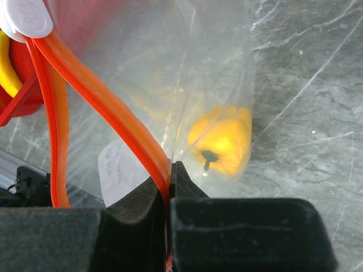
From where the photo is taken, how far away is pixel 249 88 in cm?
35.5

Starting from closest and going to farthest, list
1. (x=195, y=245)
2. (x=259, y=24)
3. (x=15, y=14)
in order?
(x=195, y=245), (x=15, y=14), (x=259, y=24)

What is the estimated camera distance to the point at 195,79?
1.256ft

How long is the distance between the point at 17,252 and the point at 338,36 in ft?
1.24

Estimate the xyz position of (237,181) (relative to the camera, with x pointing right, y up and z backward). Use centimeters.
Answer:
(8.7, -7.1, -38.4)

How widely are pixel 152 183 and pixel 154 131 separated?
321mm

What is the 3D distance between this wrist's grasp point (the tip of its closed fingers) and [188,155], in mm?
249

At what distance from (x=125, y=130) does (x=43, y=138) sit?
1.645ft

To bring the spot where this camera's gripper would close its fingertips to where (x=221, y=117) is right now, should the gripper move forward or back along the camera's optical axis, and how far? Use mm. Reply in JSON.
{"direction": "forward", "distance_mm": 222}

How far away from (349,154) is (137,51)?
1.151 ft

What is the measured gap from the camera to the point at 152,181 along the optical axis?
10.8 centimetres

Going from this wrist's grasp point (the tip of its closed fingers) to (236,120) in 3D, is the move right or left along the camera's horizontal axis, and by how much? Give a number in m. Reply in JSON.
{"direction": "right", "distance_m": 0.087}

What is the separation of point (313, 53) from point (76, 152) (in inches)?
17.69

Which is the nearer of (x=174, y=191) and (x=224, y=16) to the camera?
(x=174, y=191)

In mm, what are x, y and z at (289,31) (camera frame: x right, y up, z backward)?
(144, 138, -324)

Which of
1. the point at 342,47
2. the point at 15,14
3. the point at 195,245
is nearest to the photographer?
the point at 195,245

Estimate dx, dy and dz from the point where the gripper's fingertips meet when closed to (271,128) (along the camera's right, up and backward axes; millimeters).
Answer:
(135, 29, -204)

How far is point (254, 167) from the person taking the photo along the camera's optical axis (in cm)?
37.1

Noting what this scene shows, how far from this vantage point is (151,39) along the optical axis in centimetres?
39.9

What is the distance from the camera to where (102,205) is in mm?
496

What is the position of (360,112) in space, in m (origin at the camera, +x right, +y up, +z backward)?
(0.228, 0.029, -0.310)

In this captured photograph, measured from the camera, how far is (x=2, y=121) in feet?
1.48

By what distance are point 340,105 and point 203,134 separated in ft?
0.62

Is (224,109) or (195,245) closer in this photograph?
(195,245)

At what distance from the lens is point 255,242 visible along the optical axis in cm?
3.1

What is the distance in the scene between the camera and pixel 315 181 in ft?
1.12

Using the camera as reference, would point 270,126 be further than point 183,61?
No
